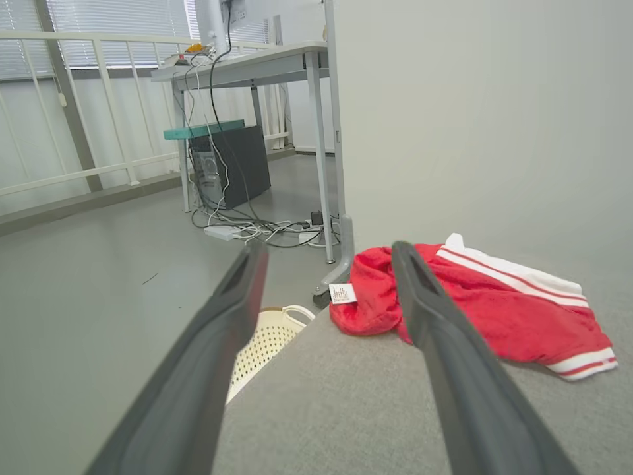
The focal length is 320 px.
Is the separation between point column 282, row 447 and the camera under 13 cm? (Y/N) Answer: N.
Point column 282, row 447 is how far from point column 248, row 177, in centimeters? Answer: roughly 190.8 cm
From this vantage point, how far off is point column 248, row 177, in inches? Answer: Somewhere near 80.1 in.
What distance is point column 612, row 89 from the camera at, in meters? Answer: The depth is 0.515 m.
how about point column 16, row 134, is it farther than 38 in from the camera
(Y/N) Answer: Y.
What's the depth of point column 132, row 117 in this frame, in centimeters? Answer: It's roughly 242.5 cm from the lens.
